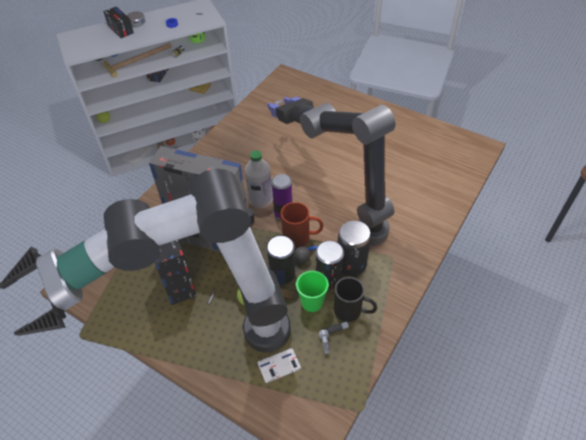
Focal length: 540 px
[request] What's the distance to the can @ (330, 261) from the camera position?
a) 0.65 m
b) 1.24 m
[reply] b
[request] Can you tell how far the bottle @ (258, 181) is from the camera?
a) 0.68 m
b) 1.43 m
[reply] b
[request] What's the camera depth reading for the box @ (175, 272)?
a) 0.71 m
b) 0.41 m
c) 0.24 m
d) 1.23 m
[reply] d
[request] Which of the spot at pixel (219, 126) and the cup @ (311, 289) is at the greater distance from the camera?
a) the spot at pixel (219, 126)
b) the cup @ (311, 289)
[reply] a
